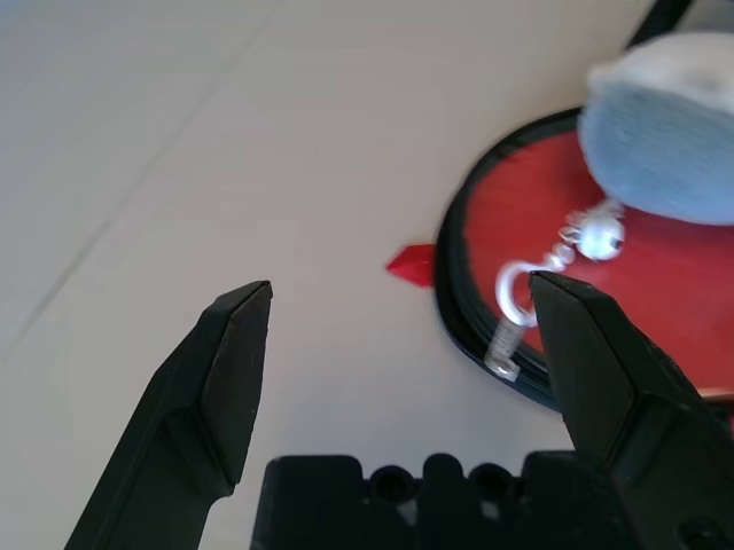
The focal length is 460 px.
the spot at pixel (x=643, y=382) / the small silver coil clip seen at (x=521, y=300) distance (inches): 5.8
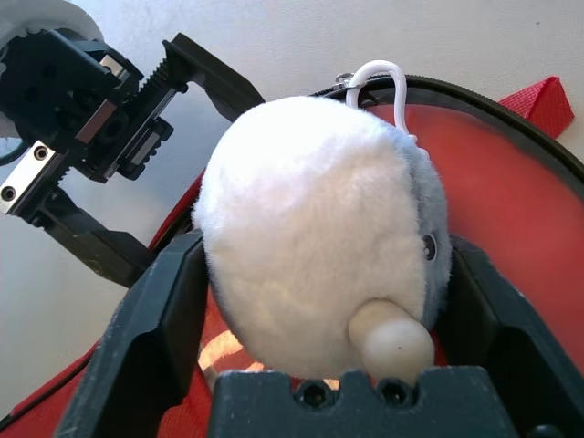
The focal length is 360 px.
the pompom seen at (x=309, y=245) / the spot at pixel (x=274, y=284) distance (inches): 0.5
